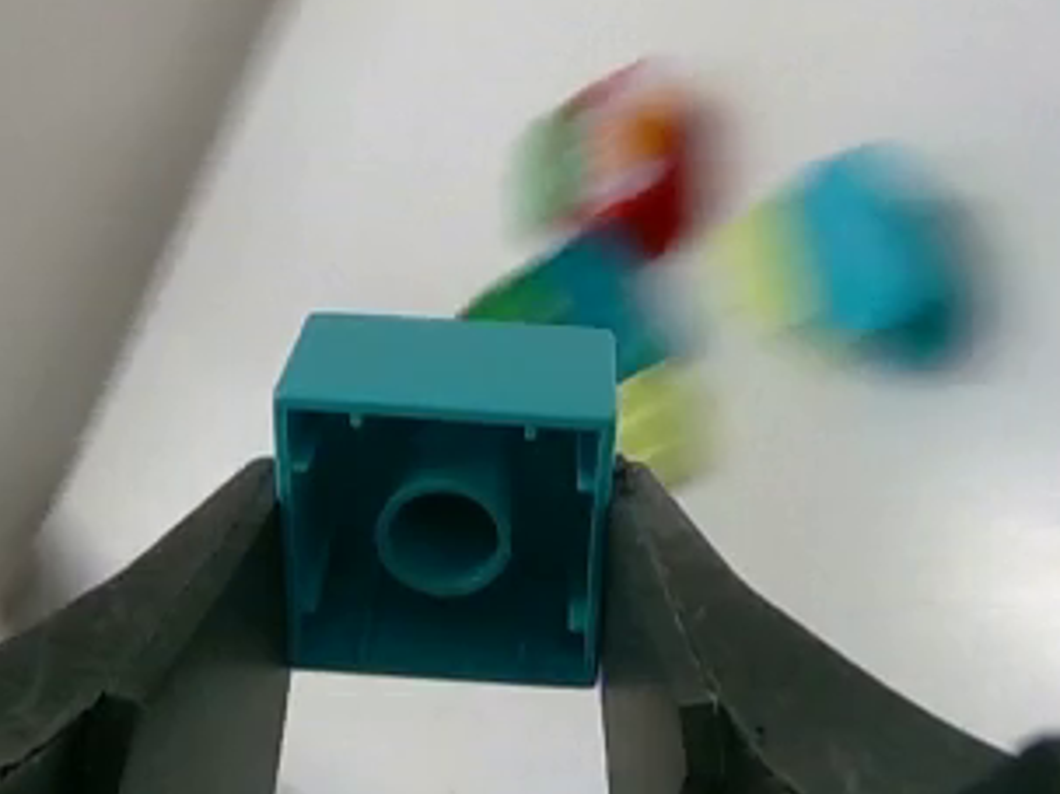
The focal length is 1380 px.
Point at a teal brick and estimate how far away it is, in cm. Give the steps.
Pixel: (442, 452)
Endpoints: (426, 675), (452, 320)
Span in pixels = sqrt((452 - 426)**2 + (675 - 320)**2) = 356 px
Actual span ~ 3.8 cm
Distance from the camera = focal length * actual span / span in pixels = 1380 * 3.8 / 356 = 14.7 cm
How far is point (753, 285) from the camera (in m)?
0.437
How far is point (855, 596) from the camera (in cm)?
37.2
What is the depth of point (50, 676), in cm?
8.7
